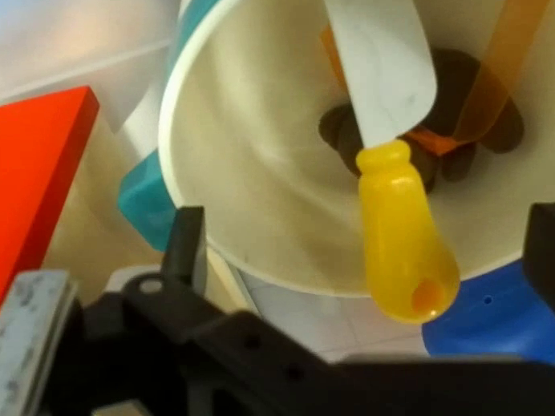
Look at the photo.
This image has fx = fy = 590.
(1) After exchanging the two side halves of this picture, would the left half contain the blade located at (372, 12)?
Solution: yes
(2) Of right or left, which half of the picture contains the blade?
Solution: right
